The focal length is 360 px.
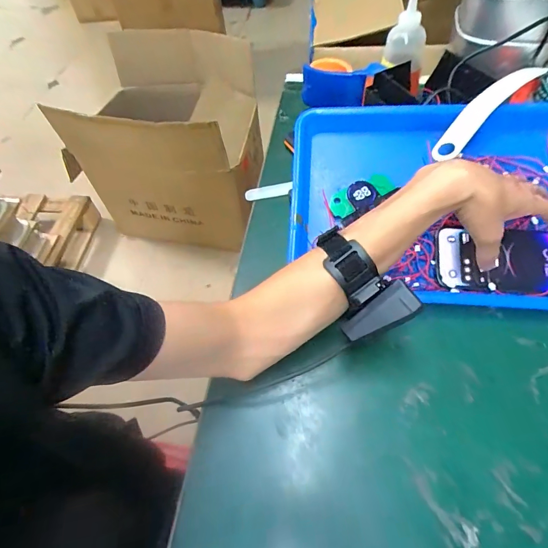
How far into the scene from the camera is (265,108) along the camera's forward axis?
1.58m

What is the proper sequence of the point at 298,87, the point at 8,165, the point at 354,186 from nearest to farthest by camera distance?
the point at 354,186 < the point at 298,87 < the point at 8,165

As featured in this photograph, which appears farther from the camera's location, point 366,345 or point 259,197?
point 259,197

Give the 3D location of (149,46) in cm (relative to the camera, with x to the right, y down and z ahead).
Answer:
(-41.0, -74.6, 117.1)

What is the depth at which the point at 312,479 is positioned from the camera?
32.5 cm

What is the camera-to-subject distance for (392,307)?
0.31m

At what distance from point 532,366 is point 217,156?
82.7 cm

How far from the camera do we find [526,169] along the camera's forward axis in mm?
431

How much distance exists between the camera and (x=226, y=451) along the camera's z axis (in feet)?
1.11

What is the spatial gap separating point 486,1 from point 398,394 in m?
0.50

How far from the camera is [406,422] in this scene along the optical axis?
338 mm

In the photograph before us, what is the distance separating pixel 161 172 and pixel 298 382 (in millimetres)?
828

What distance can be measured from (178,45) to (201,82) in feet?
0.45

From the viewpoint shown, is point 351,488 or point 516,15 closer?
point 351,488

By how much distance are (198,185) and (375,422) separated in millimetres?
877

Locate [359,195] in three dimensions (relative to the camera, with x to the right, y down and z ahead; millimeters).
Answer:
(103, -95, 436)

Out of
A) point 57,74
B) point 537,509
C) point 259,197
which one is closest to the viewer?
point 537,509

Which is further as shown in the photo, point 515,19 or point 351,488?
point 515,19

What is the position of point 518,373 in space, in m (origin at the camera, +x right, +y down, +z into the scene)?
(0.237, 0.096, 0.356)

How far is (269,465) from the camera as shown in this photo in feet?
1.09

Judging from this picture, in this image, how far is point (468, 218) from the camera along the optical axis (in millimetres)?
324

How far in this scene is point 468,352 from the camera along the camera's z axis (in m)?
0.36

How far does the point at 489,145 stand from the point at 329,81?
257 millimetres
